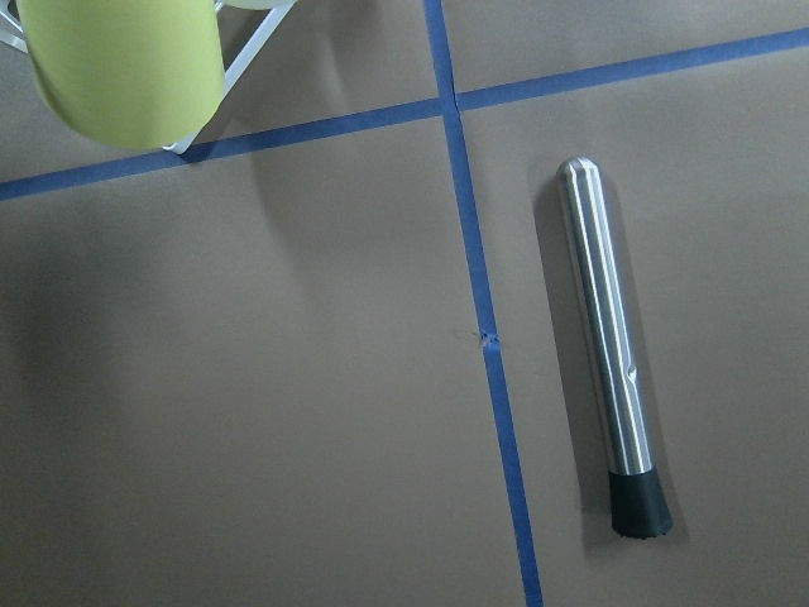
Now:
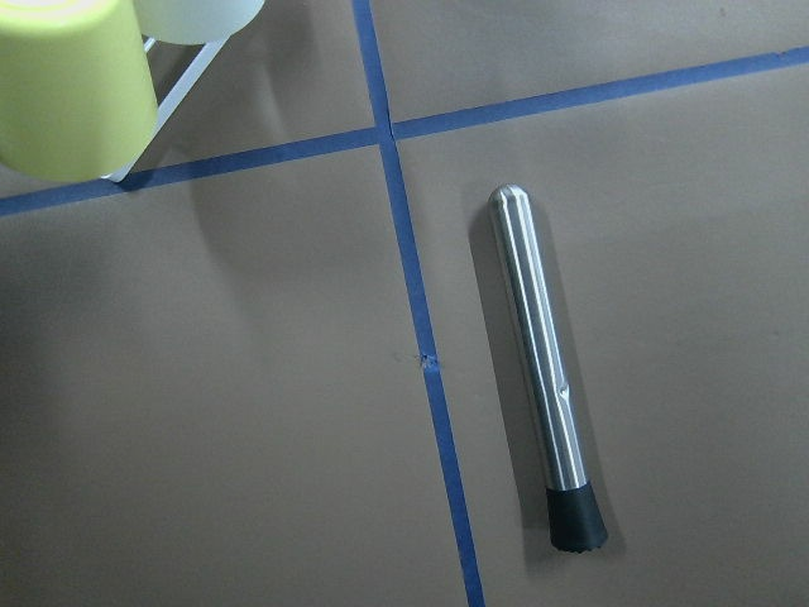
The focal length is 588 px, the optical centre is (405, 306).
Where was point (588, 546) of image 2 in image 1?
[652, 533]
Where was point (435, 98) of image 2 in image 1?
[502, 66]
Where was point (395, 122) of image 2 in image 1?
[459, 92]
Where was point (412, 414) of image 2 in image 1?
[471, 392]
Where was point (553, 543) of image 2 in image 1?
[614, 528]
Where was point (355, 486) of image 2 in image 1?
[412, 463]
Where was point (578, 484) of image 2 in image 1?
[643, 469]
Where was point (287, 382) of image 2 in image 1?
[345, 357]
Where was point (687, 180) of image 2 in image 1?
[767, 153]
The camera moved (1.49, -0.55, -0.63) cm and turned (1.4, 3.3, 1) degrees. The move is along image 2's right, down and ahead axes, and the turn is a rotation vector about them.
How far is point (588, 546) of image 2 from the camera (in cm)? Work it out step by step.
Same point in image 1: (652, 533)
Lens distortion: small
Corrected for the turn = (652, 533) rotated by (-1.4, -3.3, -1) degrees = (619, 540)
Shift in x = 619 - 588 = 31 px
Pixels from centre = 619 - 405 = 214 px
Depth = (focal length * move right - pixels from centre * move ahead) / shift = (588 * 1.49 - 214 * (-0.63)) / 31 = (876.12 - (-134.82)) / 31 = 1010.94 / 31 = 32.6 cm
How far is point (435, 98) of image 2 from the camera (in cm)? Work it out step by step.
Same point in image 1: (502, 66)
Lens distortion: small
Corrected for the turn = (502, 66) rotated by (-1.4, -3.3, -1) degrees = (463, 83)
Shift in x = 463 - 435 = 28 px
Pixels from centre = 463 - 405 = 58 px
Depth = (focal length * move right - pixels from centre * move ahead) / shift = (588 * 1.49 - 58 * (-0.63)) / 28 = (876.12 - (-36.54)) / 28 = 912.66 / 28 = 32.6 cm
